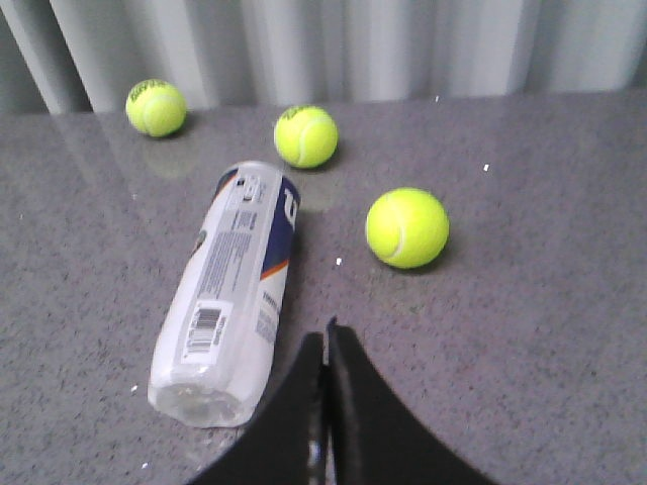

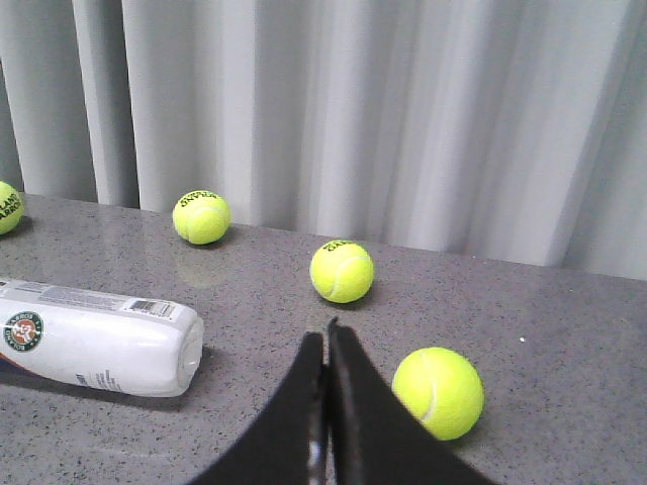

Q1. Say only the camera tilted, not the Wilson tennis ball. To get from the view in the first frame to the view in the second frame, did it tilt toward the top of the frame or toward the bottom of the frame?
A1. toward the top of the frame

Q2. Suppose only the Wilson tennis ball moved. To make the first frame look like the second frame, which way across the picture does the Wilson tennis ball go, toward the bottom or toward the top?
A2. toward the bottom

